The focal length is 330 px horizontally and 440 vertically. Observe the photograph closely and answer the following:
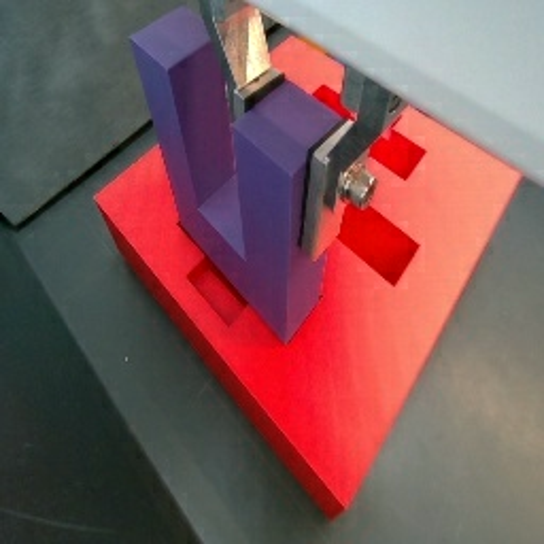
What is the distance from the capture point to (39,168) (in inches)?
12.18

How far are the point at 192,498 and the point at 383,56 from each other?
0.681 feet

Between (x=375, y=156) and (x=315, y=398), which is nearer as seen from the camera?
(x=315, y=398)

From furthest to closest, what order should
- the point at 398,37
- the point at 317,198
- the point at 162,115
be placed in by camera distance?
the point at 162,115, the point at 317,198, the point at 398,37

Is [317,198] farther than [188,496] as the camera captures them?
No

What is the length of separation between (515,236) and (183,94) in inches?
11.51

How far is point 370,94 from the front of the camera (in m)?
0.095

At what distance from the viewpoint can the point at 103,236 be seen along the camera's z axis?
0.301 m

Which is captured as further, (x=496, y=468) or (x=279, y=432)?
(x=496, y=468)

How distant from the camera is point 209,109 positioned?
0.545 ft

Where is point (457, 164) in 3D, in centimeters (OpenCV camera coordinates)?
(14.7, -6.3, 25.3)

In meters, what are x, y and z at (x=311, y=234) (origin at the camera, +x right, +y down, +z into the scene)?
(0.018, -0.012, 0.130)

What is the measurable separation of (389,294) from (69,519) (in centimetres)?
18.6

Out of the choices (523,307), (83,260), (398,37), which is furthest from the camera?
(83,260)

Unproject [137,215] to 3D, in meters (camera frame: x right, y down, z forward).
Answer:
(-0.092, -0.032, 0.239)

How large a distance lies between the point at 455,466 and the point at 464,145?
180 mm

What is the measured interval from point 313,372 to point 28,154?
30.0 cm

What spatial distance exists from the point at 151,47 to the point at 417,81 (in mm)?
123

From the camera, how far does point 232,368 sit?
0.617 feet

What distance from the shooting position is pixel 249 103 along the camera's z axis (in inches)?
4.96

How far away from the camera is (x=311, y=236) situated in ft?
0.428

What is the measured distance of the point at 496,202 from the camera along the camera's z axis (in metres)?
0.235

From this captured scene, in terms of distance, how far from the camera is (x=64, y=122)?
31.9 centimetres
